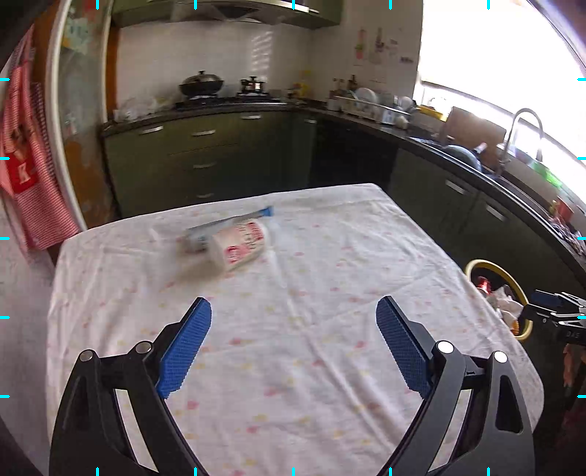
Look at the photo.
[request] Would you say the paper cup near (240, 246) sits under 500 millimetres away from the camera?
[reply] Yes
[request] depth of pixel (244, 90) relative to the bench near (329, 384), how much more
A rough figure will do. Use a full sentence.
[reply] Pixel (244, 90) is farther from the camera than the bench near (329, 384) by 1210 millimetres.
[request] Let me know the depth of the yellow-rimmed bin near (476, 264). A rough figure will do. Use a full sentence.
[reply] The estimated depth of the yellow-rimmed bin near (476, 264) from the camera is 386 millimetres.
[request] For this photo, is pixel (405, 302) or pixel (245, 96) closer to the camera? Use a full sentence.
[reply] Of pixel (405, 302) and pixel (245, 96), the camera is closer to pixel (405, 302).
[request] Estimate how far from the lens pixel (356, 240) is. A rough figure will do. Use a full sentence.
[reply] From the lens, pixel (356, 240) is about 333 millimetres away.
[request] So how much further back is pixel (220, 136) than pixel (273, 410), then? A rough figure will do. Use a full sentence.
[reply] The distance from the camera to pixel (220, 136) minus the distance to pixel (273, 410) comes out to 1119 millimetres.
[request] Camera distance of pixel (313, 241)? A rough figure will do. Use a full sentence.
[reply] In this image, the depth of pixel (313, 241) is roughly 324 millimetres.
